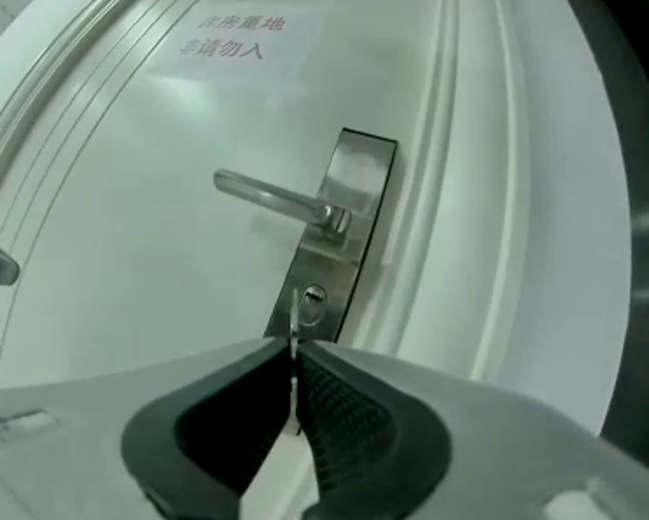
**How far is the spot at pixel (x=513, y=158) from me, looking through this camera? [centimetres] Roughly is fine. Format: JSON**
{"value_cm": 22}

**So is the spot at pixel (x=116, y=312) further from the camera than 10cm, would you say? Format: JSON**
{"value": true}

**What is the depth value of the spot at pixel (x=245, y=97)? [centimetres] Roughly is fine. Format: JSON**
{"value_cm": 31}

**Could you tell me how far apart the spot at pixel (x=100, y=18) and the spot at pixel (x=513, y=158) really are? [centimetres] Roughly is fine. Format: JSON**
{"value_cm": 92}

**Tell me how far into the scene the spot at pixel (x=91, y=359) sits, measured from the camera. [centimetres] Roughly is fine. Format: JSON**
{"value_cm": 27}

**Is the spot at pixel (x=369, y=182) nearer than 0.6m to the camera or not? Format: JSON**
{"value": true}

